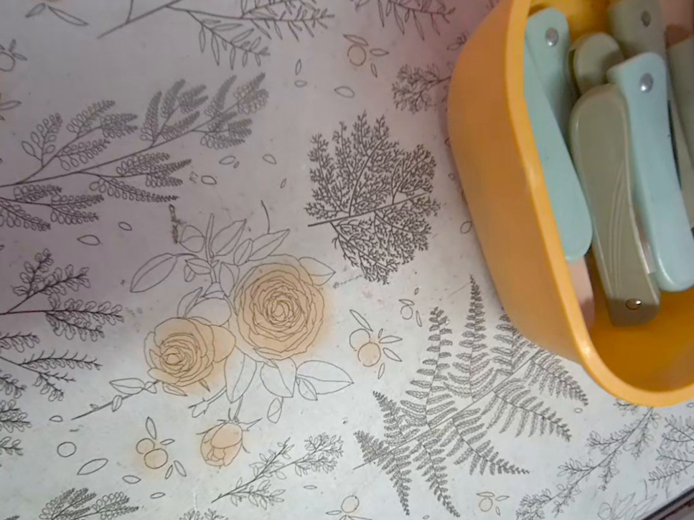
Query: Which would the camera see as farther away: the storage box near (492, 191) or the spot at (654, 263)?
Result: The spot at (654, 263) is further away.
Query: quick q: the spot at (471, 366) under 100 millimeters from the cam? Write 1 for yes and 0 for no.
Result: 0
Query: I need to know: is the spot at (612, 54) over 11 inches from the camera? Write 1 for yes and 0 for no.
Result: 0
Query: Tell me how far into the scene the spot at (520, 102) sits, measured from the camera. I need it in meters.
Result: Roughly 0.153 meters.
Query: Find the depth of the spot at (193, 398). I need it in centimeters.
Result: Its depth is about 19.1 centimeters.
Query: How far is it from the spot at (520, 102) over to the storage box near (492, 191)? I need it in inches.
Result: About 1.5 inches, straight-line.
